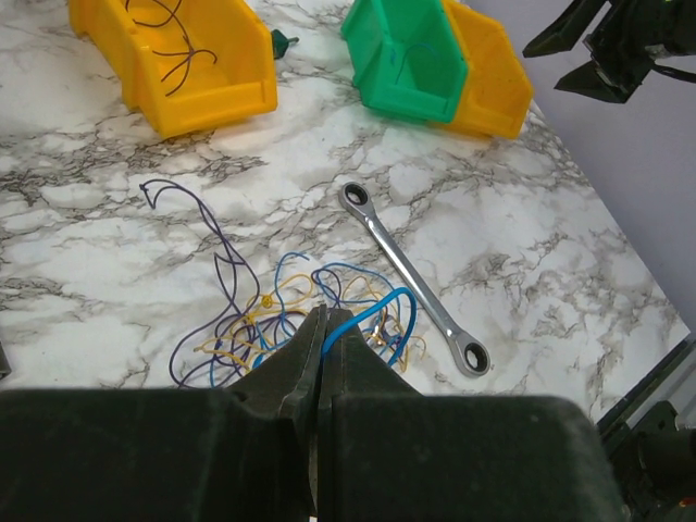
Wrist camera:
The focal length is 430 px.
Need to know the nearer one: the spot at pixel (152,377) or the spot at pixel (75,447).
A: the spot at pixel (75,447)
B: the spot at pixel (152,377)
A
From the camera, how far is the spot at pixel (419,176)?
A: 85.3 inches
B: 32.5 inches
C: 52.6 inches
D: 20.0 inches
D
What is the distance between the camera and the spot at pixel (443,245)?
A: 18.7 inches
B: 29.9 inches
C: 11.7 inches
D: 7.3 inches
A
